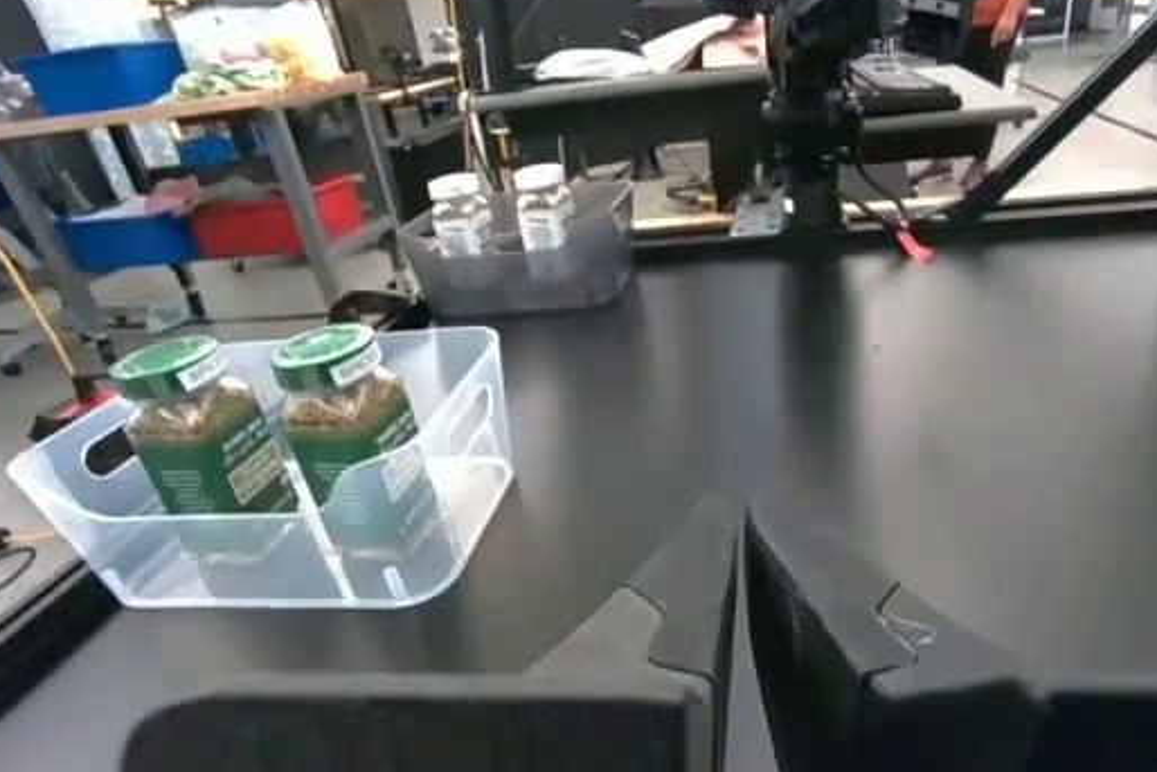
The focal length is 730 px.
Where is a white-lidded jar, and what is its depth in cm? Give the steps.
Position in the image: (458, 196)
Endpoints: (434, 218), (490, 211)
Apparent span = √((490 − 434)² + (218 − 211)²) = 56 px
Actual span ≈ 5.1 cm
Distance = focal length × actual span / apparent span = 730 × 5.1 / 56 = 66.5 cm
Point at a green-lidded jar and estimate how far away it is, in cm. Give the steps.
Position in the image: (347, 419)
Endpoints: (318, 328), (394, 557)
Apparent span = √((394 − 318)² + (557 − 328)²) = 241 px
Actual span ≈ 10.8 cm
Distance = focal length × actual span / apparent span = 730 × 10.8 / 241 = 32.7 cm
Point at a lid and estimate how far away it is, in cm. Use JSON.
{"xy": [178, 365], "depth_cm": 32.0}
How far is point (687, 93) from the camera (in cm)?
101.6
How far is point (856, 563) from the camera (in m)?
0.080
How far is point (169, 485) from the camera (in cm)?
34.1
